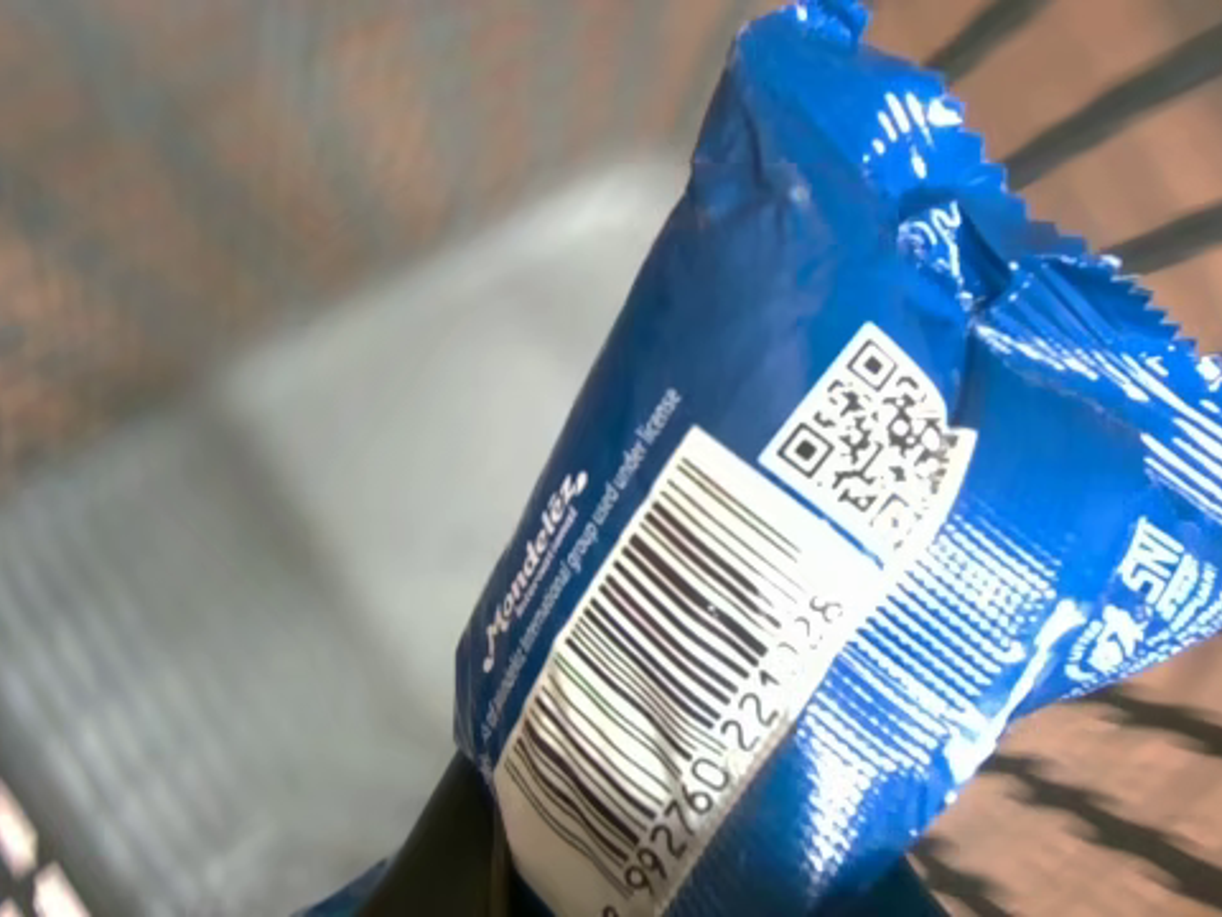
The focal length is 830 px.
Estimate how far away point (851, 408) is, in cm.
6.3
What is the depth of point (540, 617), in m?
0.068
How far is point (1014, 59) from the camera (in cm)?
20.1
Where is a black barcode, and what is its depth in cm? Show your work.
Pixel: (647, 727)
Endpoints: (571, 620), (764, 748)
Span in pixels = sqrt((764 - 571)^2 + (748 - 620)^2) = 232 px
Actual span ≈ 1.8 cm
Distance from the camera = focal length * actual span / span in pixels = 830 * 1.8 / 232 = 6.4 cm
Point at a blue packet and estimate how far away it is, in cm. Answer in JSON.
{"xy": [920, 495], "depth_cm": 6.1}
